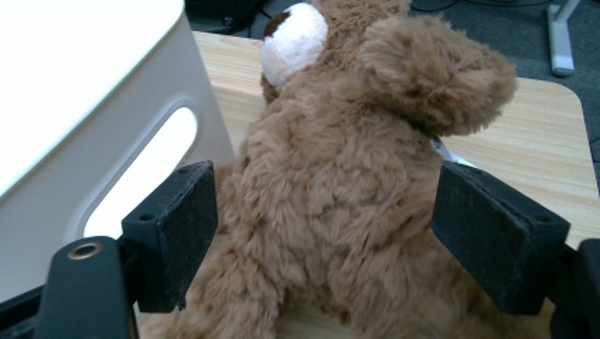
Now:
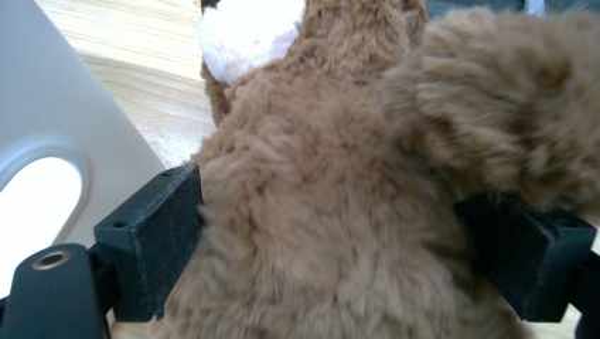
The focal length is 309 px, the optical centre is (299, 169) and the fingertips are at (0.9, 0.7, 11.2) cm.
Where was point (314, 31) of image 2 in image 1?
[333, 45]
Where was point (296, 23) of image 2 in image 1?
[322, 41]
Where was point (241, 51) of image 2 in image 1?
[287, 61]
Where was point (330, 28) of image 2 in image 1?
[344, 43]
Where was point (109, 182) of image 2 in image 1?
[210, 135]
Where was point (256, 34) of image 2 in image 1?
[297, 49]
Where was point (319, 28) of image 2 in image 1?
[336, 43]
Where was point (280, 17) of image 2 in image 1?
[312, 38]
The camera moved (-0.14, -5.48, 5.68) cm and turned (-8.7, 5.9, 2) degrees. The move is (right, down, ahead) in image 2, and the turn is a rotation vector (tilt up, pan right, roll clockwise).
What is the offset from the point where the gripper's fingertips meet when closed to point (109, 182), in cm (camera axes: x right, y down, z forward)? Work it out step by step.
Same point in image 1: (210, 135)
Lens distortion: small
Without the rotation = (210, 135) rotated by (8.7, -5.9, -2) degrees = (169, 88)
Parallax in y = 88 − 182 = -94 px
Pixels from centre = 88 − 169 = -81 px
Depth = (focal length × move down − pixels from centre × move ahead) / parallax = (309 × (-5.48) − (-81) × 5.68) / (-94) = (-1693.32 − (-460.08)) / (-94) = -1233.24 / (-94) = 13.1 cm
Right of the camera = (x − centre x) × depth / focal length = (109 − 299) × 13.1 / 309 = -8.1 cm
Down from the camera = (y − centre y) × depth / focal length = (182 − 169) × 13.1 / 309 = 0.6 cm
Offset = (right, down, depth) − fingertips = (-8.1, 0.6, 13.1) − (0.9, 0.7, 11.2) = (-9.0, -0.1, 1.9) cm
Between the fingers? no
